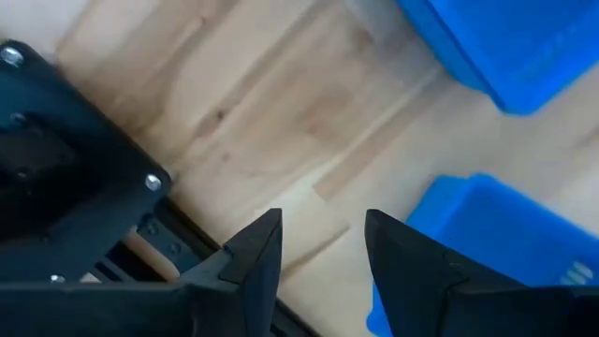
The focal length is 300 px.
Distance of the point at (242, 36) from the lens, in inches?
7.8
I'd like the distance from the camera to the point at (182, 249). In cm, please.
21.9
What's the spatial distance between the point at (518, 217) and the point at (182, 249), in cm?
25.3
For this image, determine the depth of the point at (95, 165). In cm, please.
19.6
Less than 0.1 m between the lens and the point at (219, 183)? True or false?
false
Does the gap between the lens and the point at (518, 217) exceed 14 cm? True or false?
true
